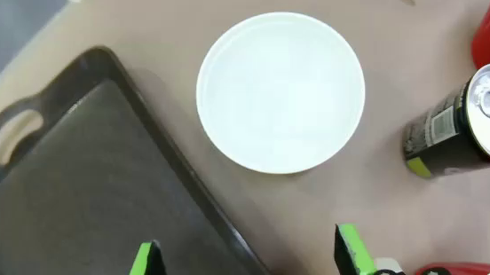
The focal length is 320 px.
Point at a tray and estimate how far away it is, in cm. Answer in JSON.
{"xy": [52, 223], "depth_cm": 26.0}
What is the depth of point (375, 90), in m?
0.241
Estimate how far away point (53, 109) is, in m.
0.279
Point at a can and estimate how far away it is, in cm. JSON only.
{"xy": [467, 133], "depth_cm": 12.6}
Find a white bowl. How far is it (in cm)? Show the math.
Pixel: (281, 90)
Endpoints: (196, 93), (364, 93)
Apparent size = 364 - 196 = 168 px
True size: about 10.9 cm
Distance = focal length * true size / apparent size = 320 * 10.9 / 168 = 20.8 cm
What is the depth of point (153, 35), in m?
0.288
